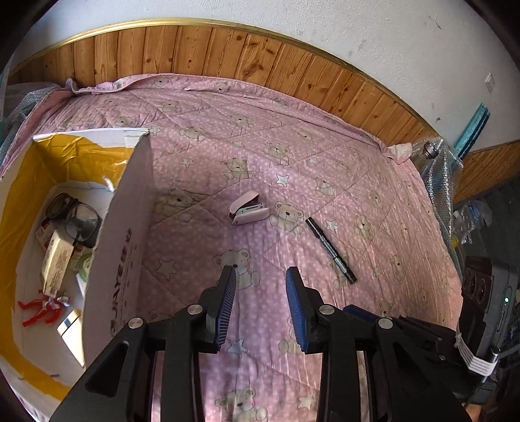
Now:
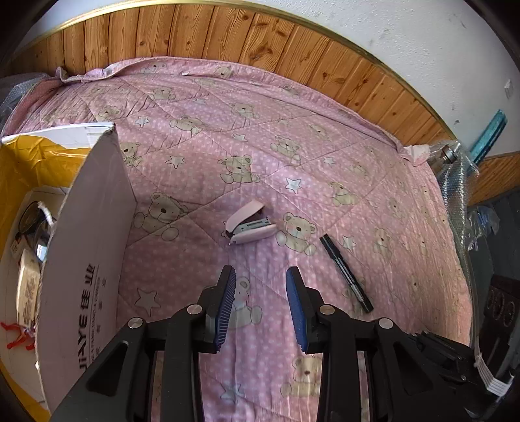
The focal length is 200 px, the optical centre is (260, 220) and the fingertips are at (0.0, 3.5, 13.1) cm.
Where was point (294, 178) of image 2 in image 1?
[283, 174]
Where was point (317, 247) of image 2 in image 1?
[304, 228]
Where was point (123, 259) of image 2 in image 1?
[147, 237]
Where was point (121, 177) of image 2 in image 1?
[149, 173]
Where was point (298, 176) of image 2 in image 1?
[286, 172]
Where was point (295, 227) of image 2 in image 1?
[285, 212]
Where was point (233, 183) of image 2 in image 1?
[234, 179]
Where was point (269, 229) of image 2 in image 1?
[263, 211]
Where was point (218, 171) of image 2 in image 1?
[221, 170]
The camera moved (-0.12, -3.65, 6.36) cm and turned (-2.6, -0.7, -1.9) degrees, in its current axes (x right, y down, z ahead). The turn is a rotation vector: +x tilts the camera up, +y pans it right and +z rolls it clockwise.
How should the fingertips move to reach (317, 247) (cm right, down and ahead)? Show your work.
Match in image 1: (304, 228)
Lens distortion: small
Corrected for the turn = (304, 228) rotated by (2.6, 0.7, 1.9) degrees = (306, 220)
Parallax in y = 220 − 247 = -27 px
Pixels from centre = 220 − 220 = 0 px
Depth = (focal length × move down − pixels from centre × move ahead) ÷ parallax = (200 × (-3.65) − 0 × 6.36) ÷ (-27) = (-730 − 0) ÷ (-27) = -730 ÷ (-27) = 27.0 cm
Right of the camera ≈ 8.1 cm
Down from the camera ≈ 3.8 cm
From the fingertips = (right, down, depth) − fingertips = (8.1, 3.8, 27.0) − (0.0, 3.5, 13.1) = (8.1, 0.3, 13.9) cm
Between the fingers? no
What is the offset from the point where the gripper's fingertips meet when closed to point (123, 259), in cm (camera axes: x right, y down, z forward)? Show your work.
Match in image 1: (147, 237)
Lens distortion: too large to triangulate
Estimated depth ≈ 18.0 cm
Right of the camera ≈ -15.0 cm
Down from the camera ≈ 4.4 cm
From the fingertips = (right, down, depth) − fingertips = (-15.0, 4.4, 18.0) − (0.0, 3.5, 13.1) = (-15.0, 0.9, 4.9) cm
Between the fingers? no
